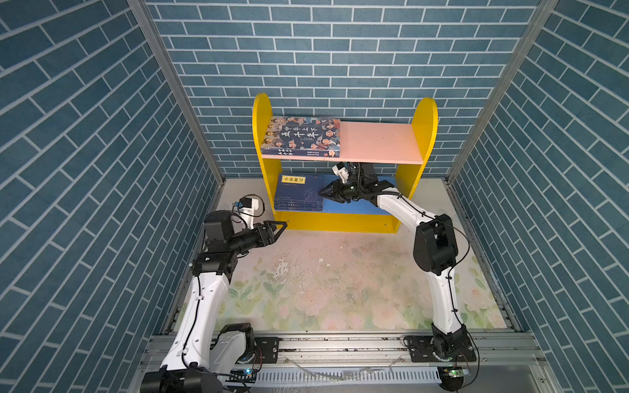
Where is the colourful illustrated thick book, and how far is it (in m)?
(291, 136), 0.757 m
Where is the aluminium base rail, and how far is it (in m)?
(282, 358), 0.741 m
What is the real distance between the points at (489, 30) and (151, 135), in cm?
115.5
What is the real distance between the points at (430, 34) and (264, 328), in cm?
111.3
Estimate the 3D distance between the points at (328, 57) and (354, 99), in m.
0.182
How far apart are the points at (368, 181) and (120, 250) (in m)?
0.743
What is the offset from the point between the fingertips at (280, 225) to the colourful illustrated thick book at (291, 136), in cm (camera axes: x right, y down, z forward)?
3.6, -27.9, -0.3
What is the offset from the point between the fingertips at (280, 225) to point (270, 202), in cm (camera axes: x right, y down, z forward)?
-6.8, -7.0, 15.3
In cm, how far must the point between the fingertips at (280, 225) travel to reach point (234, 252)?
19.0
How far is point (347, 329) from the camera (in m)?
0.799
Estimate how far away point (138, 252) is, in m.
0.721
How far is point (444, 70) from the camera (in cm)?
88.0
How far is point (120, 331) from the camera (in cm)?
65.5
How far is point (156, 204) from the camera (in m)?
0.808
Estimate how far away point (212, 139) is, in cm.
111.6
